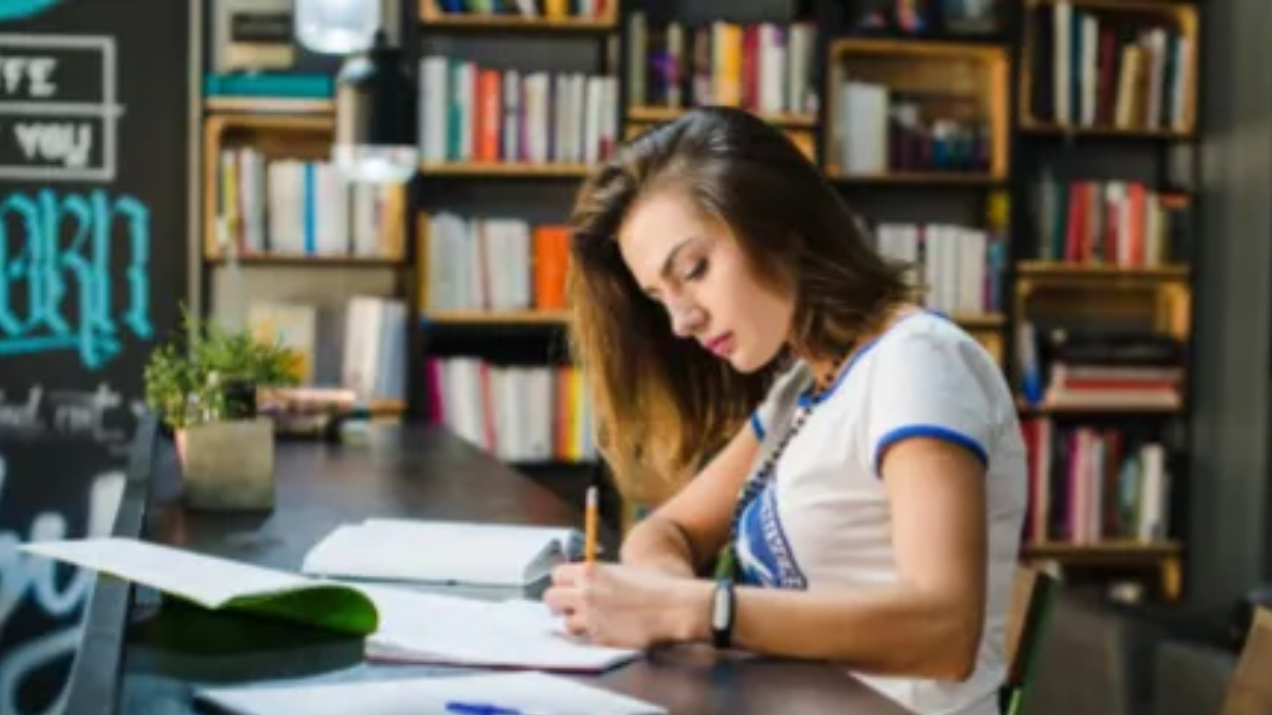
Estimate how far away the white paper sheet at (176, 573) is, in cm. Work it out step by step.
Edge pixels: (21, 546), (330, 582)
True size ≈ 31.0 cm
Size in the image = √((330 - 21)² + (582 - 546)²) = 311 px
Focal length ≈ 2150 px
Distance = focal length · true size / size in the image = 2150 · 31.0 / 311 = 214.3 cm
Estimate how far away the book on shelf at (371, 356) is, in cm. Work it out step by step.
Edge pixels: (375, 297), (372, 403)
True size ≈ 27.5 cm
Size in the image = √((375 - 372)² + (403 - 297)²) = 106 px
Distance = focal length · true size / size in the image = 2150 · 27.5 / 106 = 557.8 cm
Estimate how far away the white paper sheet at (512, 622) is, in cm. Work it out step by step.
Edge pixels: (376, 624), (635, 652)
True size ≈ 24.2 cm
Size in the image = √((635 - 376)² + (652 - 624)²) = 261 px
Distance = focal length · true size / size in the image = 2150 · 24.2 / 261 = 199.3 cm
